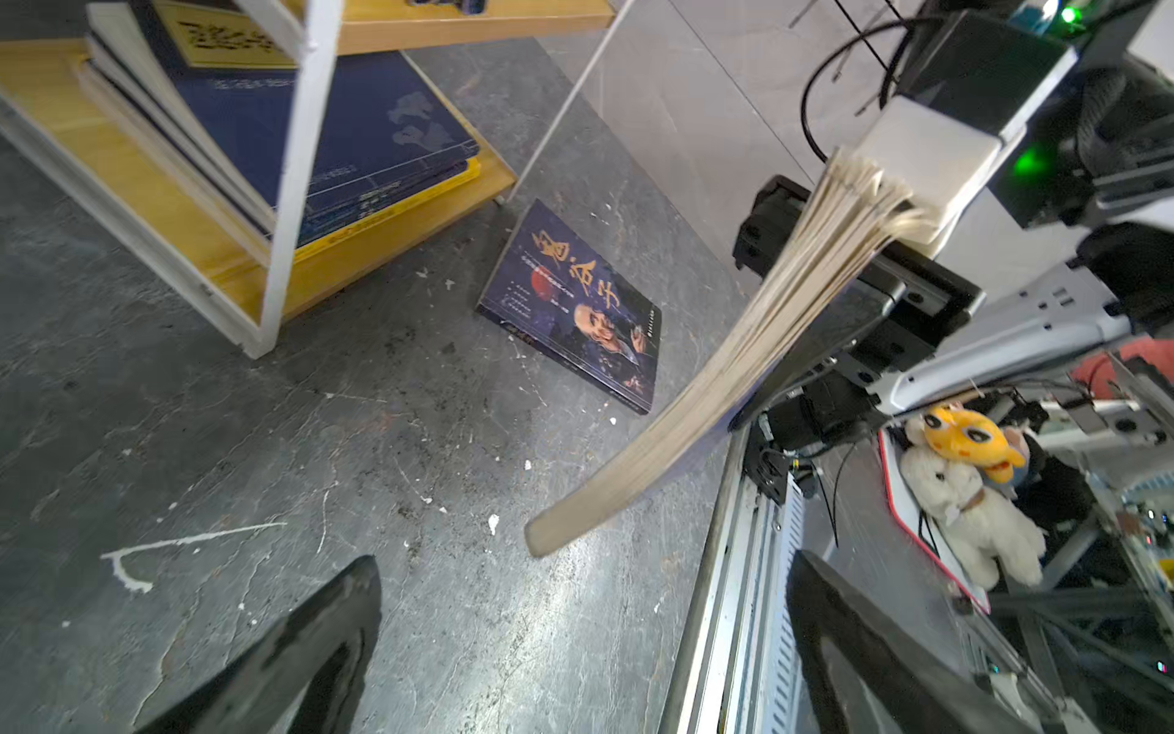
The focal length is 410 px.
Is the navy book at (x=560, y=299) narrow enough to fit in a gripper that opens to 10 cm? Nope
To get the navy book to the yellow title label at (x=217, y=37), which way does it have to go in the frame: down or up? Up
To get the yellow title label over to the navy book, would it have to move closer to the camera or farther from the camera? Farther
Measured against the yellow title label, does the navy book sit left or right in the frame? Right
